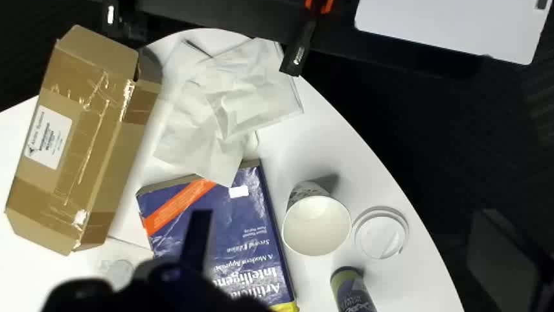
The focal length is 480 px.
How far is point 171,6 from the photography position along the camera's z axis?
1.944 feet

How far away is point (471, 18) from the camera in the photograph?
586 millimetres

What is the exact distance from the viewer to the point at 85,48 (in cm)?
60.6

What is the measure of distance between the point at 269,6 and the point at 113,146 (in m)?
0.268

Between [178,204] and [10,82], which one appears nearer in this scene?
[178,204]

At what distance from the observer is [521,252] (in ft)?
0.433

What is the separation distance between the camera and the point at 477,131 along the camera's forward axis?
1433 millimetres

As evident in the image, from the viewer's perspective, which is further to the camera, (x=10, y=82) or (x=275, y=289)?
(x=10, y=82)

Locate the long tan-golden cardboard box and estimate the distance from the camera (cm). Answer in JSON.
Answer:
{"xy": [89, 146], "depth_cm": 61.9}

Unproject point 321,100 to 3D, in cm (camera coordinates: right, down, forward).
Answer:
(6.1, -7.7, 67.1)

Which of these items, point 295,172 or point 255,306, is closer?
point 255,306

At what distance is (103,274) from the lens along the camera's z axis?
0.716 m

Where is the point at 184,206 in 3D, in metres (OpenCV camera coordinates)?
(-0.129, 0.071, 0.655)

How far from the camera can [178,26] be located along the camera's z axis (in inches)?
25.85

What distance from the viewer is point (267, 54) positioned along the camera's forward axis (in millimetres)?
649

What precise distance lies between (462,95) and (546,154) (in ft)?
1.040

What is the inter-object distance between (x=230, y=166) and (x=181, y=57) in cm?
16.3

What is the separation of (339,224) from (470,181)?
961 mm
